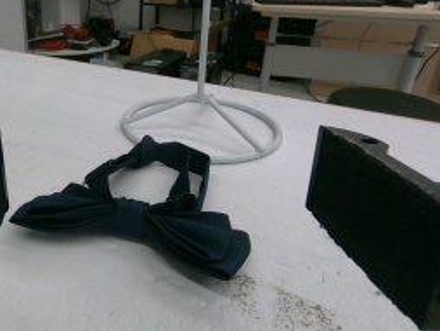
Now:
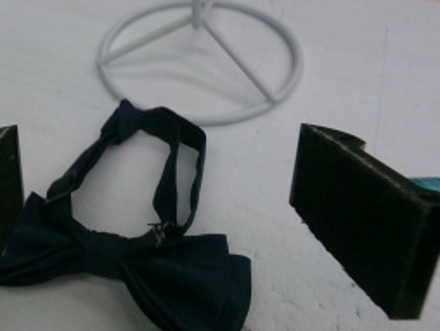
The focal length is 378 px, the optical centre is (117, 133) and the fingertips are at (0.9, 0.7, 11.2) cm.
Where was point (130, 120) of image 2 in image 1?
[150, 148]
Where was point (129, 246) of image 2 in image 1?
[153, 207]
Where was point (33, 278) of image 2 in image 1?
[71, 226]
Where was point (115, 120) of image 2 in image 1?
[137, 149]
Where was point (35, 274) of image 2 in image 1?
[73, 222]
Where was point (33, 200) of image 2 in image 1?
[72, 183]
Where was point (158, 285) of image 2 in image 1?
[177, 232]
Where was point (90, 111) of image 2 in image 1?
[116, 150]
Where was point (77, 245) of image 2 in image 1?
[109, 202]
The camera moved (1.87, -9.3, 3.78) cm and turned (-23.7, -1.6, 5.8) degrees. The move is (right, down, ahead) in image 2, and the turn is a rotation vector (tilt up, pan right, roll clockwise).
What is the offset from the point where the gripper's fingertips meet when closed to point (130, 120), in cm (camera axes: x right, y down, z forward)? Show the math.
Match in image 1: (150, 148)
Lens distortion: small
Without the rotation = (150, 148) rotated by (23.7, 1.6, -5.8) degrees = (157, -20)
Shift in y = -20 - 120 = -140 px
Pixels from centre = -20 - 133 = -153 px
Depth = (focal length * move down - pixels from centre * move ahead) / shift = (378 * (-9.3) - (-153) * 3.78) / (-140) = (-3515.4 - (-578.34)) / (-140) = -2937.06 / (-140) = 21.0 cm
Right of the camera = (x - centre x) * depth / focal length = (130 - 117) * 21.0 / 378 = 0.7 cm
Down from the camera = (y - centre y) * depth / focal length = (120 - 133) * 21.0 / 378 = -0.7 cm
Offset = (right, down, depth) - fingertips = (0.7, -0.7, 21.0) - (0.9, 0.7, 11.2) = (-0.2, -1.4, 9.8) cm
Between the fingers? no
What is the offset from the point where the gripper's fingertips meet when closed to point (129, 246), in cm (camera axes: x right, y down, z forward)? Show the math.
Match in image 1: (153, 207)
Lens distortion: small
Without the rotation = (153, 207) rotated by (23.7, 1.6, -5.8) degrees = (163, 44)
Shift in y = 44 - 246 = -202 px
Pixels from centre = 44 - 133 = -89 px
Depth = (focal length * move down - pixels from centre * move ahead) / shift = (378 * (-9.3) - (-89) * 3.78) / (-202) = (-3515.4 - (-336.42)) / (-202) = -3178.98 / (-202) = 15.7 cm
Right of the camera = (x - centre x) * depth / focal length = (129 - 117) * 15.7 / 378 = 0.5 cm
Down from the camera = (y - centre y) * depth / focal length = (246 - 133) * 15.7 / 378 = 4.7 cm
Offset = (right, down, depth) - fingertips = (0.5, 4.7, 15.7) - (0.9, 0.7, 11.2) = (-0.4, 4.0, 4.5) cm
Between the fingers? no
